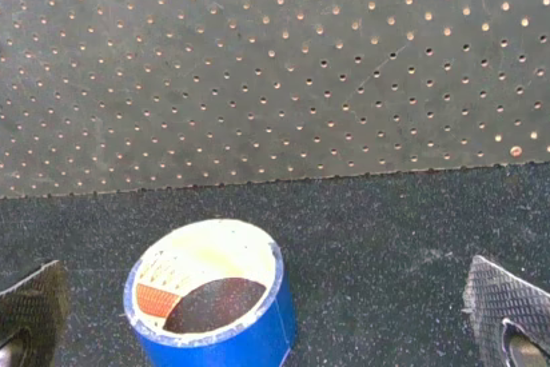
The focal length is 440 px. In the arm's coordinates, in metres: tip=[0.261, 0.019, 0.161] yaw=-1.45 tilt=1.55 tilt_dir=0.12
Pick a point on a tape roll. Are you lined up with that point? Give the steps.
Tape roll: at (208, 295)
Going straight down, the gripper lands: below the picture
Error right in the picture ≈ -0.067 m
Error up in the picture ≈ 0.125 m
Picture right, in the arm's axes = (cos(yaw), sin(yaw)) = (cos(-1.45), sin(-1.45)) = (0.121, -0.993)
Picture up, in the arm's axes = (-sin(yaw), cos(yaw)) = (0.993, 0.121)
Move = error right × picture right + error up × picture up = -0.067 × (0.121, -0.993) + 0.125 × (0.993, 0.121) = (0.116, 0.082) m
Target = tip + move = (0.261, 0.019) + (0.116, 0.082) = (0.377, 0.101) m
Length of the move = √(0.116² + 0.082²) = 0.142 m
Lined up (within 0.02 m)? 0.142 ≥ 0.02, so no
